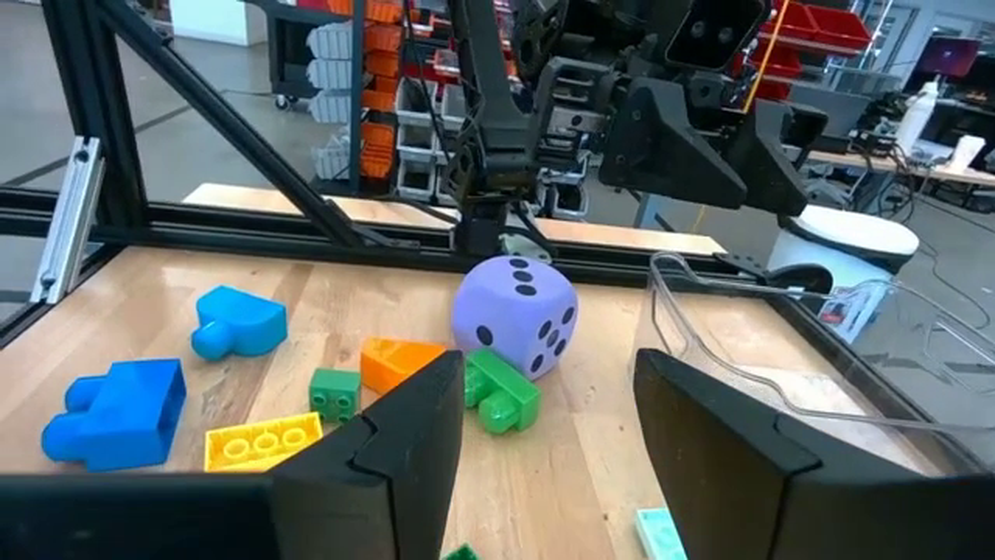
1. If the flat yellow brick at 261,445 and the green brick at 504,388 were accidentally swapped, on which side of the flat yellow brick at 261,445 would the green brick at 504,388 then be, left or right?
left
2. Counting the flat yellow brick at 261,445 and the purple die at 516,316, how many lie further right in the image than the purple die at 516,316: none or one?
none
